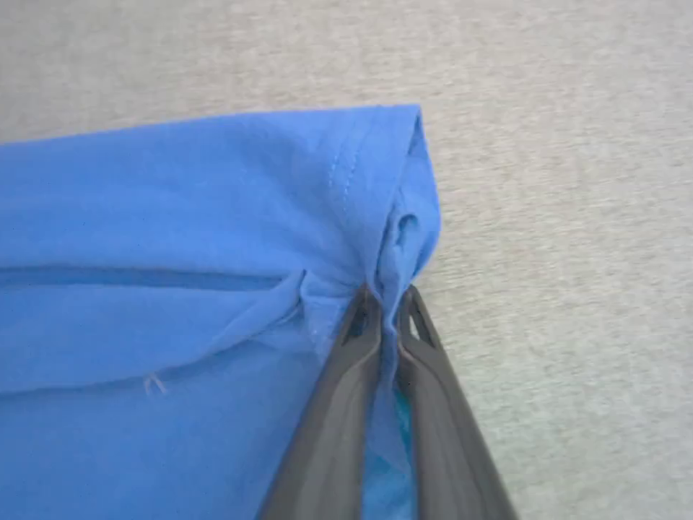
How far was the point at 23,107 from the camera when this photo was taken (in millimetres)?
137

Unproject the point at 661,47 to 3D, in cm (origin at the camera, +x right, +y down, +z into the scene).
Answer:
(13.7, -9.3, 13.9)

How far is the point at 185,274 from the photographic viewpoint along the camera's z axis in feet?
0.375

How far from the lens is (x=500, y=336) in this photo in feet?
0.388

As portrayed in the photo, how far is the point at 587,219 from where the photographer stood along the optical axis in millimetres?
124

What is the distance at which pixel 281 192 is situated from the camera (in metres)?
0.113

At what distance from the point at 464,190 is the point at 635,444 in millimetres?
103

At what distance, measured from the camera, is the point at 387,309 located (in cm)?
9.1

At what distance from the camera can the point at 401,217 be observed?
97 millimetres

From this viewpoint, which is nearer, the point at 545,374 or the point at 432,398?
the point at 432,398

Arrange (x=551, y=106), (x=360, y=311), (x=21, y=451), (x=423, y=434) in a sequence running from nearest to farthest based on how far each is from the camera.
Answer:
1. (x=423, y=434)
2. (x=360, y=311)
3. (x=21, y=451)
4. (x=551, y=106)

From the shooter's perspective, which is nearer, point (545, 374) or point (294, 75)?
point (545, 374)

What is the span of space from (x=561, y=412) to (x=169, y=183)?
148 millimetres

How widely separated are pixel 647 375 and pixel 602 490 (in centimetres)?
4.1

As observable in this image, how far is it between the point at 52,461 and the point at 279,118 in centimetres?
12.6

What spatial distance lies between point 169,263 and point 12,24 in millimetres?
132

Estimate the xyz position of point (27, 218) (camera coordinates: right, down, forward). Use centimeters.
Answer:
(-10.0, -1.3, 11.7)

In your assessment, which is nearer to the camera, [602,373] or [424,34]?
[602,373]

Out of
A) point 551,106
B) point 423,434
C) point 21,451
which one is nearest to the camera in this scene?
point 423,434

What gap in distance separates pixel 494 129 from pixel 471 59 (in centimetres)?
3.1

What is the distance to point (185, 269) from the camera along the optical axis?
4.39 inches

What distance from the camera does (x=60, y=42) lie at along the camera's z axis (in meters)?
0.144

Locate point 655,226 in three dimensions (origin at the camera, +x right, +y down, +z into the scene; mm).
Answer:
(115, -12, 122)
